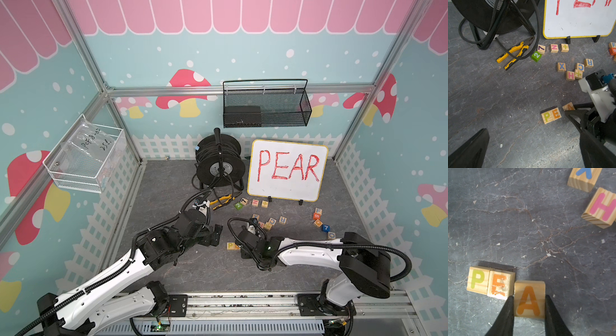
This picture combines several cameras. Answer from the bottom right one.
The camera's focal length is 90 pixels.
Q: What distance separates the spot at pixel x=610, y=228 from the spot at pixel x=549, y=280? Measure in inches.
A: About 3.6 inches
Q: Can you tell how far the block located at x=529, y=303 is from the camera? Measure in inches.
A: About 3.2 inches
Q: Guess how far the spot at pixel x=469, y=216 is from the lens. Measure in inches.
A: About 5.7 inches
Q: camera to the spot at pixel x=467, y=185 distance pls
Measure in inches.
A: About 5.8 inches
